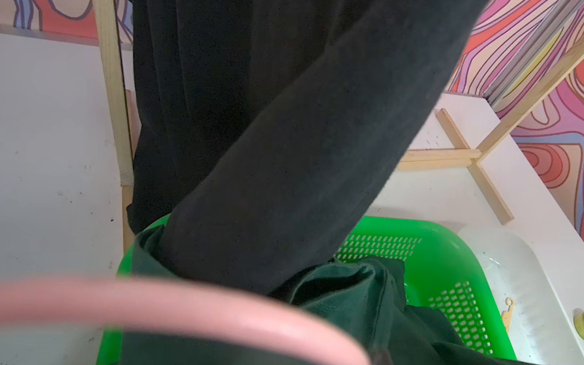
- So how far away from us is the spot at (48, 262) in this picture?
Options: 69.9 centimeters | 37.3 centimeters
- 37.3 centimeters
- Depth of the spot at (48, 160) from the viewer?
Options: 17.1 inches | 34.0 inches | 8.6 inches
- 17.1 inches
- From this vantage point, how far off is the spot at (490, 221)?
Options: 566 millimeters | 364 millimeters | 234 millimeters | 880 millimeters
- 566 millimeters
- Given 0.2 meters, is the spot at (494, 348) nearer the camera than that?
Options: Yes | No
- No
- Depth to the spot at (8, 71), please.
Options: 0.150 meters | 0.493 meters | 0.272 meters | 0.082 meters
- 0.493 meters
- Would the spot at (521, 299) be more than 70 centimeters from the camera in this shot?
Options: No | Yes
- No
